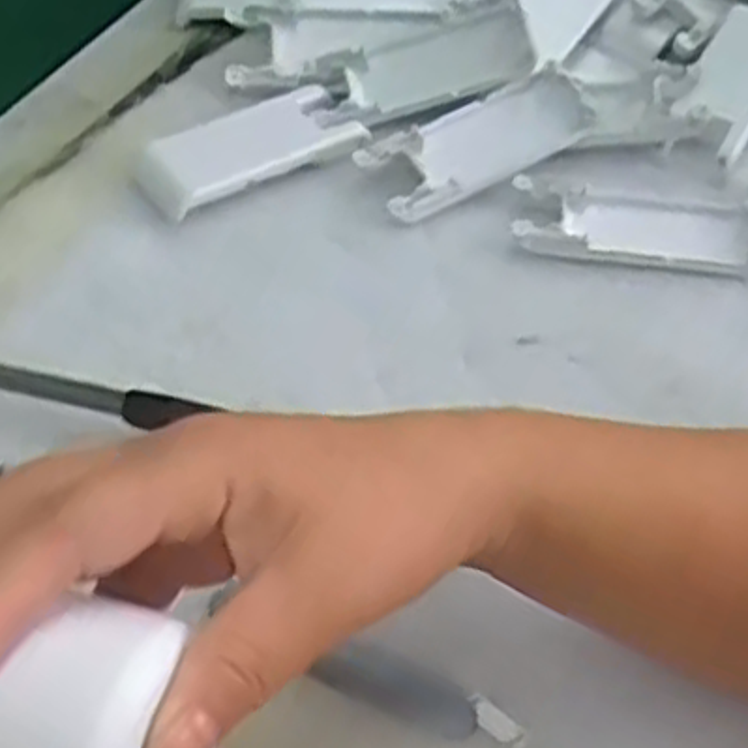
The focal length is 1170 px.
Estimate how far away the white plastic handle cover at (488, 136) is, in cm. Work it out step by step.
Edge pixels: (386, 203), (593, 112)
True size: about 9.9 cm
Apparent size = sqrt((593 - 386)^2 + (203 - 112)^2) = 226 px
Depth = focal length * true size / apparent size = 1170 * 9.9 / 226 = 51.3 cm
